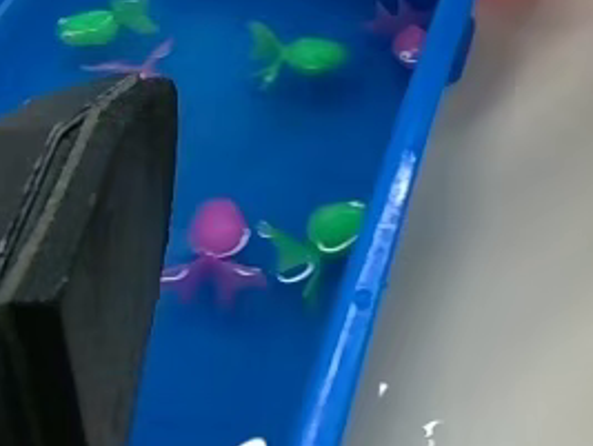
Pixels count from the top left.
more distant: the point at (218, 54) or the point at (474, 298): the point at (218, 54)
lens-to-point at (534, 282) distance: 0.279 m
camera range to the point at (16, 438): 0.063 m
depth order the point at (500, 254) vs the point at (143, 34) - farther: the point at (143, 34)
